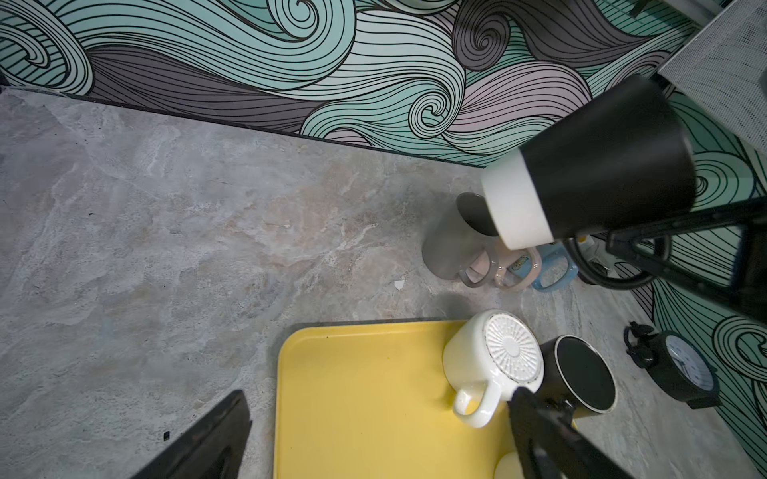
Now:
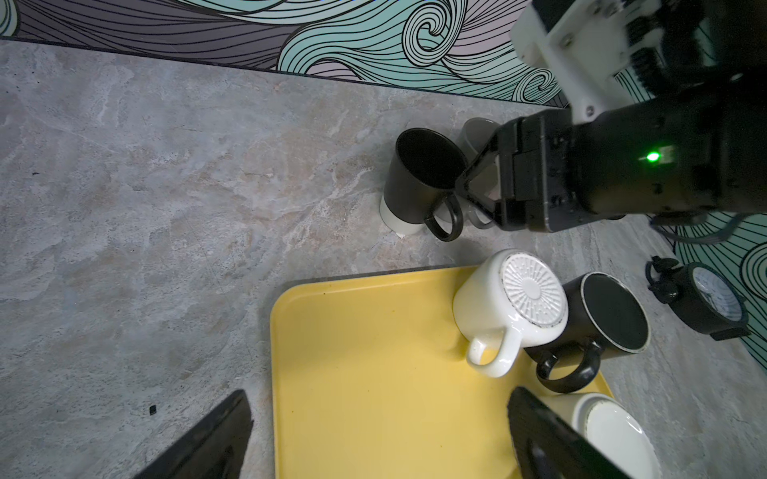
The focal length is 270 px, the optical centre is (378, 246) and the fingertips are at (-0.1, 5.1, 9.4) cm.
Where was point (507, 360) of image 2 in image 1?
[487, 411]
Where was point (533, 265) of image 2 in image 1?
[513, 325]
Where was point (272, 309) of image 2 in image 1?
[281, 348]
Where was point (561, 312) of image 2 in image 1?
[537, 370]
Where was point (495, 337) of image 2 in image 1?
[478, 390]
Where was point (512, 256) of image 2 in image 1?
[495, 316]
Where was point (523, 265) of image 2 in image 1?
[504, 324]
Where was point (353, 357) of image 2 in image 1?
[350, 399]
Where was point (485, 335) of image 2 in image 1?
[470, 387]
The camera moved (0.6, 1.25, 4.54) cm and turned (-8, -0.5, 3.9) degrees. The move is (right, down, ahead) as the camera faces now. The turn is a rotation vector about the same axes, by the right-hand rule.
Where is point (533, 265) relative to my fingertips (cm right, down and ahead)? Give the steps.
Same point in image 1: (513, 325)
Lens distortion: small
With the camera's turn undone = (513, 325) rotated by (8, 0.5, -3.9) degrees = (516, 277)
Parallax in x = 516 - 533 = -17 px
Pixels from centre = 516 - 378 = 138 px
Depth = (focal length · move right - pixels from centre · move ahead) / parallax = (270 · 0.6 - 138 · 4.54) / (-17) = (162 - 626.52) / (-17) = -464.52 / (-17) = 27.3 cm
Right of the camera = (x - centre x) · depth / focal length = (533 - 378) · 27.3 / 270 = 15.7 cm
Down from the camera = (y - centre y) · depth / focal length = (265 - 246) · 27.3 / 270 = 1.9 cm
Offset = (right, down, depth) - fingertips = (15.7, 1.9, 27.3) - (-0.1, 5.1, 9.4) = (15.8, -3.2, 17.9) cm
If I closed now, would that point be between the fingertips? no
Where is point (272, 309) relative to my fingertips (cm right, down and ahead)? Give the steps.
Same point in image 1: (281, 348)
Lens distortion: small
With the camera's turn undone = (281, 348) rotated by (8, 0.5, -3.9) degrees = (293, 313)
Parallax in x = 293 - 272 = 21 px
Pixels from centre = 293 - 378 = -85 px
Depth = (focal length · move right - pixels from centre · move ahead) / parallax = (270 · 0.6 - (-85) · 4.54) / 21 = (162 - (-385.9)) / 21 = 547.9 / 21 = 26.1 cm
Right of the camera ≈ -10.2 cm
Down from the camera ≈ 5.7 cm
Offset = (right, down, depth) - fingertips = (-10.2, 5.7, 26.1) - (-0.1, 5.1, 9.4) = (-10.1, 0.6, 16.7) cm
If I closed now, would that point be between the fingertips? no
